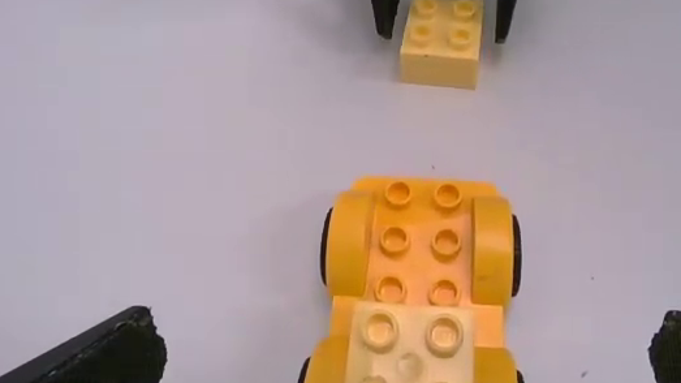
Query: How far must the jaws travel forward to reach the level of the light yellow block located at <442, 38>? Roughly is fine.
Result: 0.14 meters.
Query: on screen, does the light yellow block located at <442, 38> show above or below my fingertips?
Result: Above.
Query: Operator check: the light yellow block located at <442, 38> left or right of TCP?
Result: Right.
